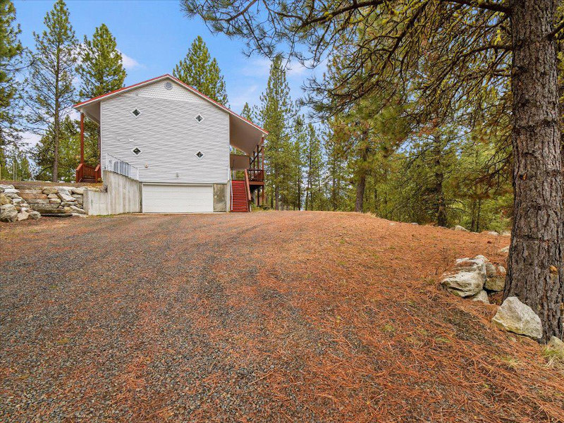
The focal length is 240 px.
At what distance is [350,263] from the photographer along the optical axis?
3879 millimetres

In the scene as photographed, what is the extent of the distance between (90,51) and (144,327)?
24878 millimetres

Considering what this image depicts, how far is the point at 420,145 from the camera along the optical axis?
948cm

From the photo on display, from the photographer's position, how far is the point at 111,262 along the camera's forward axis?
4000 mm

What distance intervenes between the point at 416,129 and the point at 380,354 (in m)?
3.83

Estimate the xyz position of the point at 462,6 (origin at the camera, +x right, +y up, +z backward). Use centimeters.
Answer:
(254, 288, -343)

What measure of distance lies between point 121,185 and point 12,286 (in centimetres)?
962

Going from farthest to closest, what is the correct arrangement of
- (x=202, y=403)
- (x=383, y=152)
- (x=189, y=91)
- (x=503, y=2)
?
(x=189, y=91) → (x=383, y=152) → (x=503, y=2) → (x=202, y=403)

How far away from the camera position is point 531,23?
2611 mm

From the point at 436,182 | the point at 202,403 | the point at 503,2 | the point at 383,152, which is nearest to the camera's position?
the point at 202,403

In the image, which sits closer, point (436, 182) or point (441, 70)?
point (441, 70)

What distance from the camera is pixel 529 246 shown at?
2.55m

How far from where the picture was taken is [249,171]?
1827 centimetres

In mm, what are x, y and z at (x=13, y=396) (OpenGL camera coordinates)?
(-1663, -1148, -1514)

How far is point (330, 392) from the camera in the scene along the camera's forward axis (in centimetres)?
161

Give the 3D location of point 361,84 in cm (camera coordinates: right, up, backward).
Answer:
(125, 200, -385)

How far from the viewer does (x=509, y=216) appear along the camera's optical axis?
7.73 metres

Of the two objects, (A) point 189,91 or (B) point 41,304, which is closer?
(B) point 41,304

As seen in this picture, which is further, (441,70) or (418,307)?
(441,70)

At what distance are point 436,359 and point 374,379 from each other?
0.59m

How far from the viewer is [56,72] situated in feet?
58.7

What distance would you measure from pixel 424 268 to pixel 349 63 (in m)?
3.39

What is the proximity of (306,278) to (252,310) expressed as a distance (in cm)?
103
